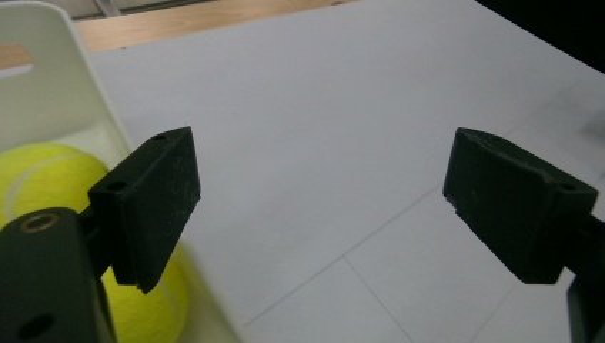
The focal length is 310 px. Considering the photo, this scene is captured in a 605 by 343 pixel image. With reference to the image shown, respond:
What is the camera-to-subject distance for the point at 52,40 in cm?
19.8

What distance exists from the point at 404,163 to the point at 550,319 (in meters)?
0.16

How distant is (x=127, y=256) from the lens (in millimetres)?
69

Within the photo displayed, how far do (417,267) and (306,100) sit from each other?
188mm

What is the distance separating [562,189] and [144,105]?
0.30 m

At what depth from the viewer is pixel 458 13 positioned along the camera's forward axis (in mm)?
531

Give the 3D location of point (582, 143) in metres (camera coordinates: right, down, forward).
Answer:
(0.331, -0.033, 0.363)

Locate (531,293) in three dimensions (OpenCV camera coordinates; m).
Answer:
(0.172, 0.091, 0.230)

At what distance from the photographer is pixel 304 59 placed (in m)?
0.36

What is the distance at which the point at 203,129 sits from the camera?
274 mm

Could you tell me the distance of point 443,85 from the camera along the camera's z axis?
1.250ft

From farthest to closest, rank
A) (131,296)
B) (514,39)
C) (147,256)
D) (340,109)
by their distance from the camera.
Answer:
(514,39) > (340,109) > (131,296) > (147,256)

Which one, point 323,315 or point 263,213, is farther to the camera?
point 263,213

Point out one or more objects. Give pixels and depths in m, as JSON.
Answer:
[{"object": "tennis ball", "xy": [43, 177], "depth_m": 0.152}]

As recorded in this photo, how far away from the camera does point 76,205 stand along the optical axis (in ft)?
0.51

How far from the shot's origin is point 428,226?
25.0 cm

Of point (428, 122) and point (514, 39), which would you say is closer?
point (428, 122)

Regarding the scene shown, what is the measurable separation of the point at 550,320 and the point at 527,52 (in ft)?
1.45
